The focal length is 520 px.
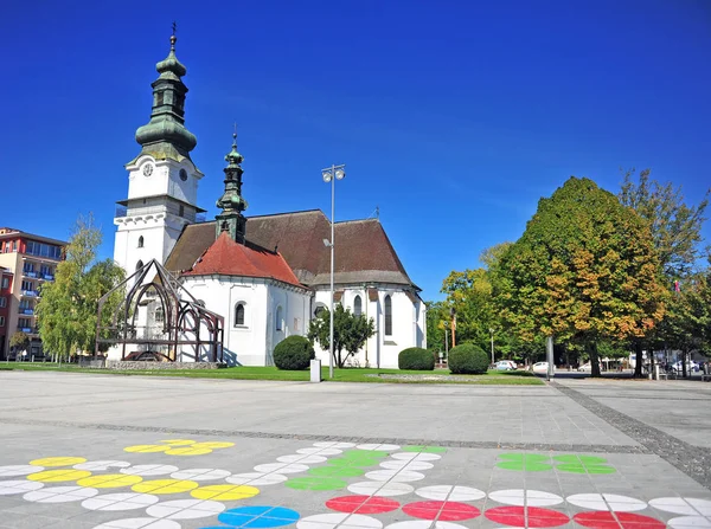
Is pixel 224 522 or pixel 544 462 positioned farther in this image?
pixel 544 462

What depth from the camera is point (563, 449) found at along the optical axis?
7.50 m

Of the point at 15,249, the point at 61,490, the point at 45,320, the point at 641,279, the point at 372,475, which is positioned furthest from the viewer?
the point at 15,249

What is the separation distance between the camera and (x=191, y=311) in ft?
131

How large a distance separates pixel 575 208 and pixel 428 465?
98.5 feet

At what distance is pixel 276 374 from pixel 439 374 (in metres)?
9.51

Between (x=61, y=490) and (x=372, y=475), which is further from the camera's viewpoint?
(x=372, y=475)

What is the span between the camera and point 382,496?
500 cm

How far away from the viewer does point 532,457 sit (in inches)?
272

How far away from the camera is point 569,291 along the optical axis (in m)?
29.7

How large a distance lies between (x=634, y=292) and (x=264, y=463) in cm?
2797

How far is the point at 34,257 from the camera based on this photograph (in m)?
72.2

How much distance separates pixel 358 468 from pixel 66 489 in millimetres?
3084

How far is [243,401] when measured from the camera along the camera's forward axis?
48.7 feet

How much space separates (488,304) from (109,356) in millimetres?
35177

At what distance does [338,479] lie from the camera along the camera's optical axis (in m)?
5.65

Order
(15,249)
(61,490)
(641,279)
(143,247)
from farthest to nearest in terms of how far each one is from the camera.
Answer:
(15,249) → (143,247) → (641,279) → (61,490)

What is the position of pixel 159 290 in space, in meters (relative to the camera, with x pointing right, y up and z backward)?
(-14.92, -1.98, -39.72)

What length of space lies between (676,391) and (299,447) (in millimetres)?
19768

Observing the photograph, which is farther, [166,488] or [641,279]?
[641,279]

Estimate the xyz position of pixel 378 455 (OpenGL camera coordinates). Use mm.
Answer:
(312, -2578, -7055)

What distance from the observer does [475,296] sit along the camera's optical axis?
52.6 m

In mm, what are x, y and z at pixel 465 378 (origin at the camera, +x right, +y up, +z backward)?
(5587, -5798, -26609)
